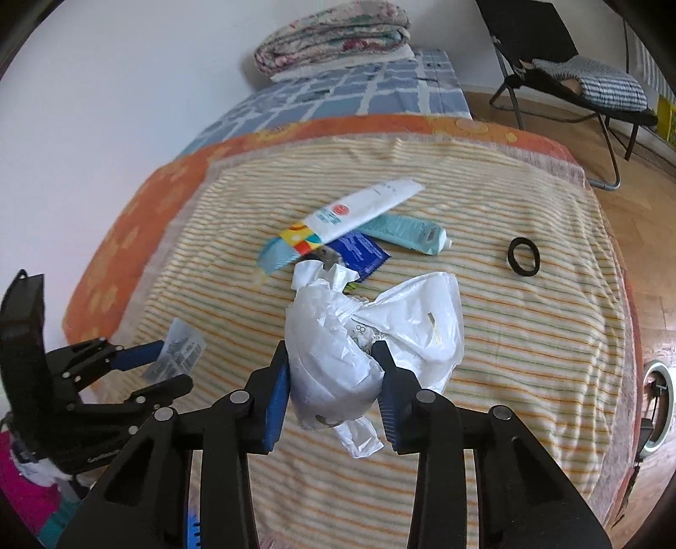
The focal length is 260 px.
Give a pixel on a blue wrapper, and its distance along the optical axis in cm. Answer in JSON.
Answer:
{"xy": [358, 252], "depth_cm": 22.6}

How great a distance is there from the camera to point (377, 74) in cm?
69.3

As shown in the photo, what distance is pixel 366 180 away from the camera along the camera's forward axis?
11.53 inches

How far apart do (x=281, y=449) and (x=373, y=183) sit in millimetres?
285

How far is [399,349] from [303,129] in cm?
48.3

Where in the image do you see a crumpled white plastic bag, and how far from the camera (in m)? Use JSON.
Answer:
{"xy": [406, 321], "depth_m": 0.131}

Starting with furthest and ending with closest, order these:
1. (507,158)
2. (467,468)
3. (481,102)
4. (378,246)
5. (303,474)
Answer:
(481,102) → (507,158) → (378,246) → (303,474) → (467,468)

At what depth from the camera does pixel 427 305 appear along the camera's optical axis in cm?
13.6

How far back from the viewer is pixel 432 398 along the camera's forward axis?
0.07 m

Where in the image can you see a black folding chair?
(532, 31)

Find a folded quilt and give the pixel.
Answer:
(333,33)

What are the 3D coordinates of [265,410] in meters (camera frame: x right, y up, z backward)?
(-0.021, -0.040, -0.071)

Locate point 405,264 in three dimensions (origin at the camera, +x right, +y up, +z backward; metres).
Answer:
(0.063, 0.014, -0.220)

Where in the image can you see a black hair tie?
(523, 257)

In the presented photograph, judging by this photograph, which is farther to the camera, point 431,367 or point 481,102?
point 481,102

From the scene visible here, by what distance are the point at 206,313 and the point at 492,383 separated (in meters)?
0.27

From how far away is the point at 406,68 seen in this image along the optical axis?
68.8cm

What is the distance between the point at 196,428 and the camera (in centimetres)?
6.2

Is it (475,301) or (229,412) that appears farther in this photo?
(475,301)

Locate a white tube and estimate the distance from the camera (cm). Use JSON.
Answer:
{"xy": [351, 216], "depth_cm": 22.4}

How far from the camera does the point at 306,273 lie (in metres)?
0.15

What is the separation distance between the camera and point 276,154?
0.38 m

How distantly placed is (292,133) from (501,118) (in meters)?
1.09
